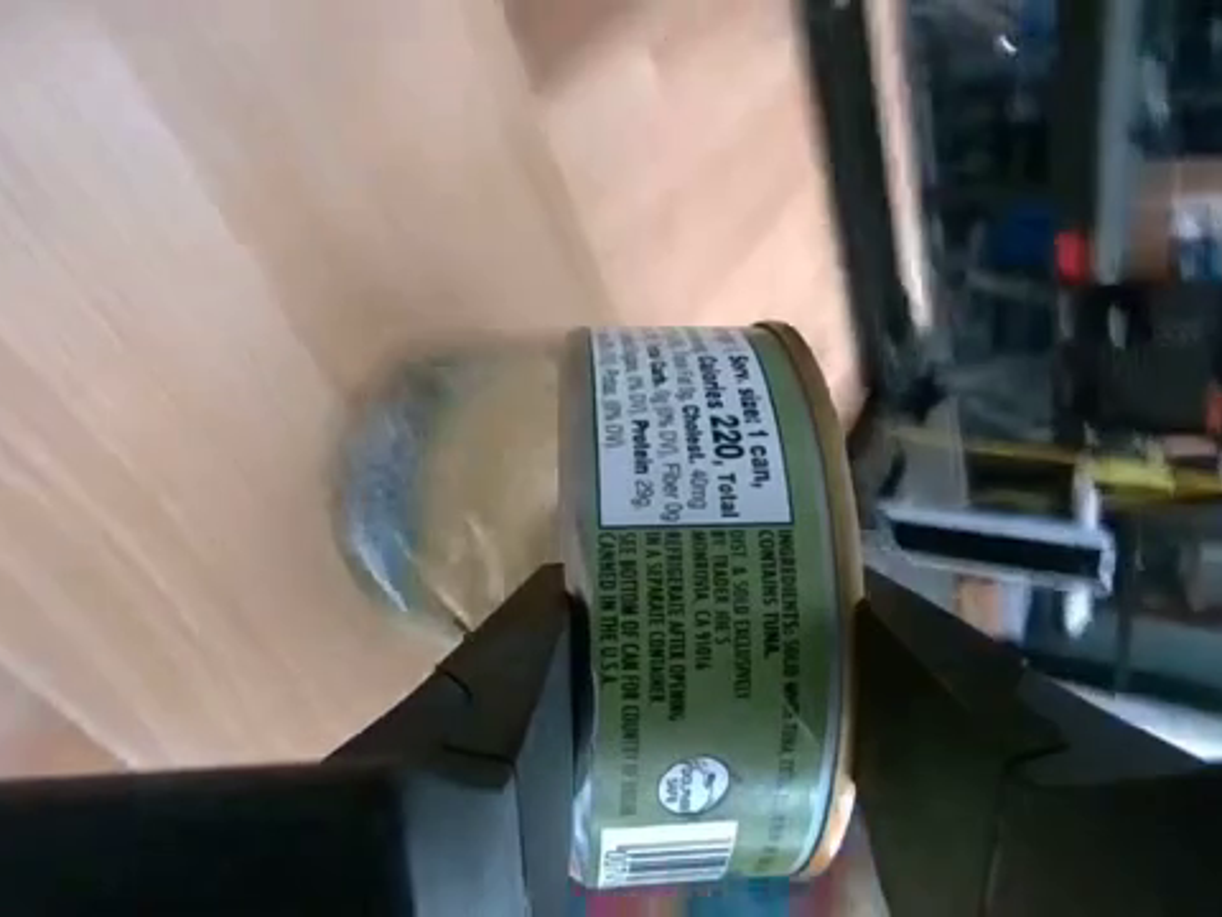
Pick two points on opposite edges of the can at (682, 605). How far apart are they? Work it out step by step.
True size: about 3.0 cm
Endpoints: (586, 609), (858, 600)
Apparent size = sqrt((858 - 586)^2 + (609 - 600)^2) = 272 px
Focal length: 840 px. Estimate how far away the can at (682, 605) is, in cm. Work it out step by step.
Distance = focal length * true size / apparent size = 840 * 3.0 / 272 = 9.3 cm
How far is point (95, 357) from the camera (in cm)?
15.8
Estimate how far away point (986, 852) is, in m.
0.07
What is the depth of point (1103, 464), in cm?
265.1
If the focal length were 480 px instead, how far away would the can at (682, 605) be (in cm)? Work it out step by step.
Distance = focal length * true size / apparent size = 480 * 3.0 / 272 = 5.3 cm
